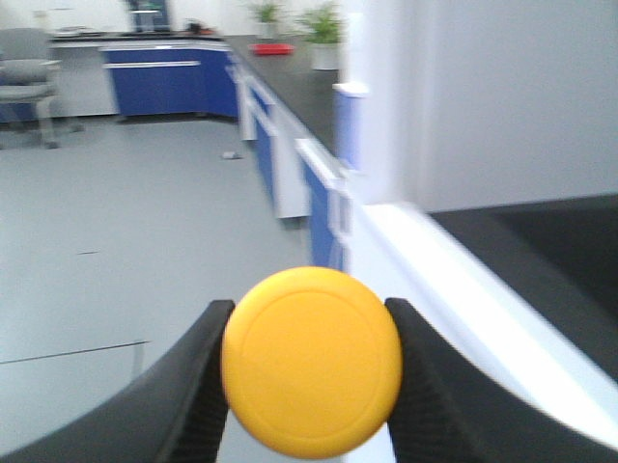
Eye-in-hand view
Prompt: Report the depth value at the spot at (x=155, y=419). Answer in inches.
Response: About 2.7 inches.

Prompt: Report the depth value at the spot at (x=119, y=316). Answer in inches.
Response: About 74.3 inches.

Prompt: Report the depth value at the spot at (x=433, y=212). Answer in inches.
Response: About 26.1 inches.

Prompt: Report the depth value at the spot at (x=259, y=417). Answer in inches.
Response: About 3.8 inches.

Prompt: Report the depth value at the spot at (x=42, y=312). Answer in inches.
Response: About 75.8 inches.

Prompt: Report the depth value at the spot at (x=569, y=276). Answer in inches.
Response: About 20.6 inches.

